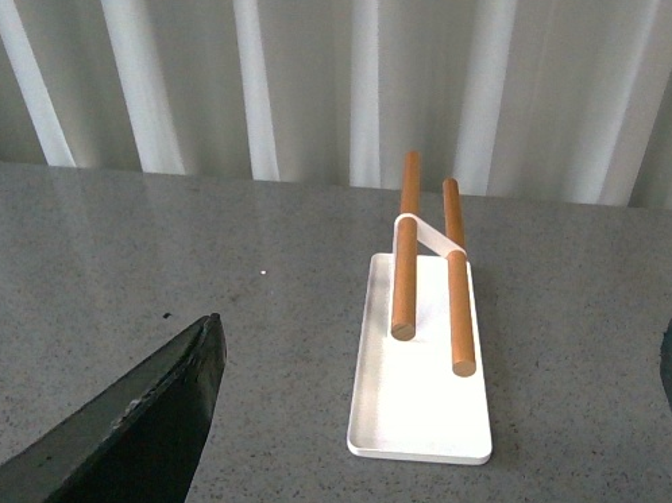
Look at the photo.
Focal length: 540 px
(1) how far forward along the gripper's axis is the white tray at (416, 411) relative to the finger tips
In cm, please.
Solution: The white tray at (416, 411) is 21.3 centimeters ahead.
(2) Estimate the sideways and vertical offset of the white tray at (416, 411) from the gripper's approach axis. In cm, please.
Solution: You'd move 1.3 centimeters to the right and 26.6 centimeters down.
